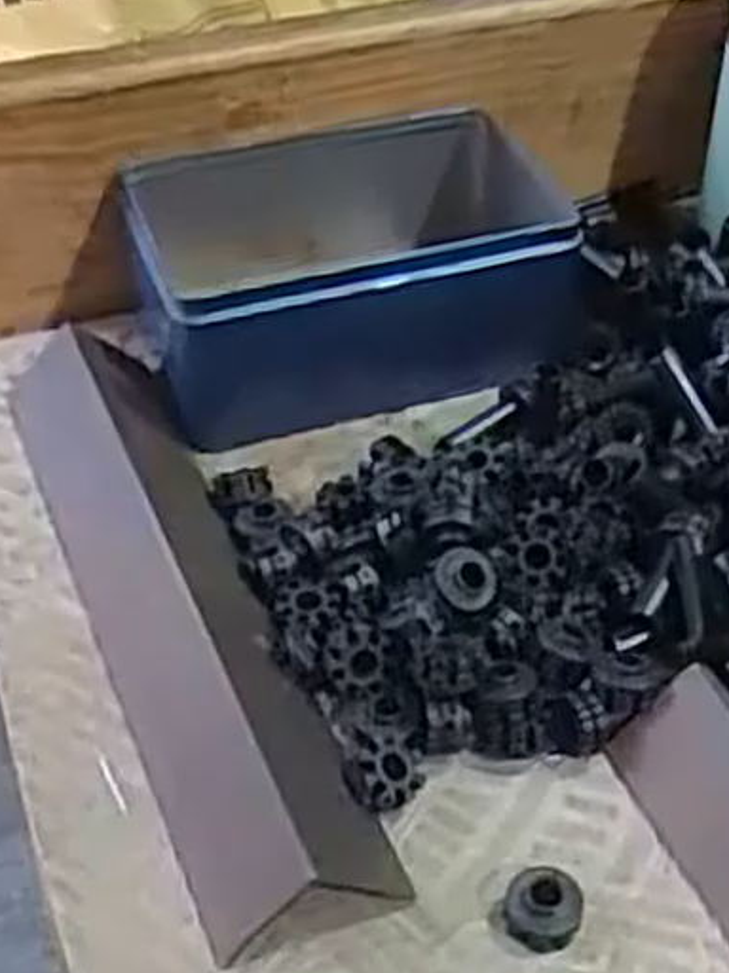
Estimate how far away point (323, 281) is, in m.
0.468
